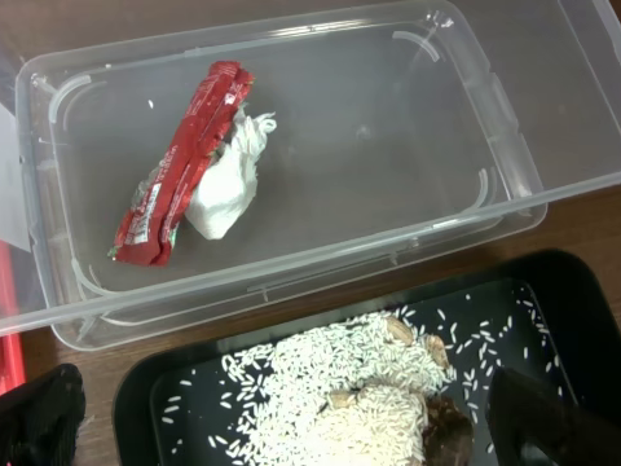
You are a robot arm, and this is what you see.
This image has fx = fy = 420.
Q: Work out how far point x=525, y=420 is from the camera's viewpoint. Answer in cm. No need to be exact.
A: 8 cm
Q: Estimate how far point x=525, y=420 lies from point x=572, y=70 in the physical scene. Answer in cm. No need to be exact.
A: 23 cm
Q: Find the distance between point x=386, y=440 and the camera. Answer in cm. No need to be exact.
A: 23 cm
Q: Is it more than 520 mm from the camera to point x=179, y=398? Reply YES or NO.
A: NO
